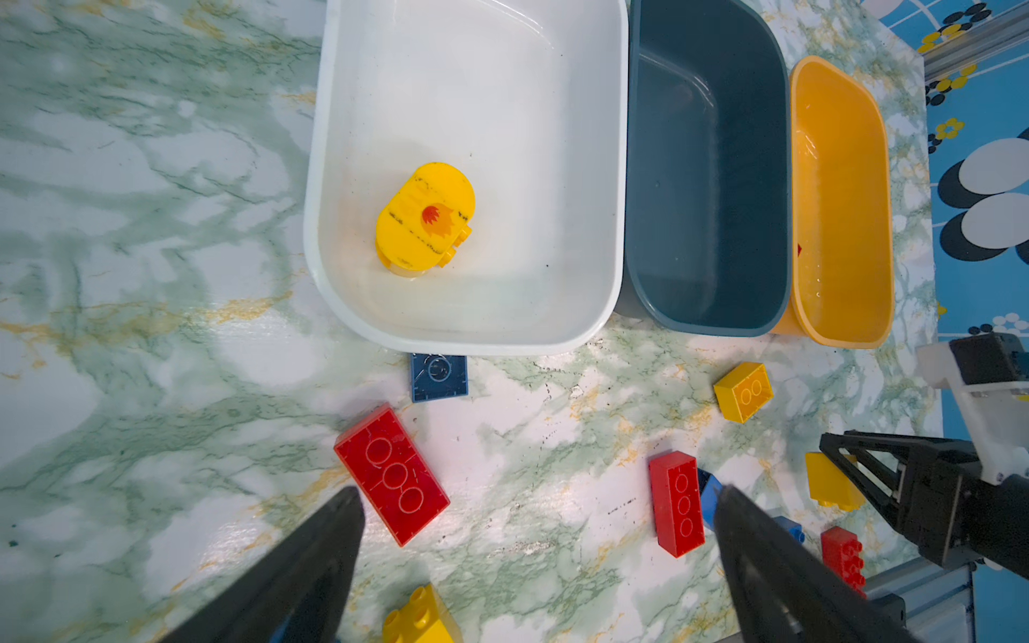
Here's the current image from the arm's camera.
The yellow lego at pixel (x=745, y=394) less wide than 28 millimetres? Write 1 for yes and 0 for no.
0
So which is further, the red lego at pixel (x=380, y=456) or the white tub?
The white tub.
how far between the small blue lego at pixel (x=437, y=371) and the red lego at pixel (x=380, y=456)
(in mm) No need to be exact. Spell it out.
Fifty-one millimetres.
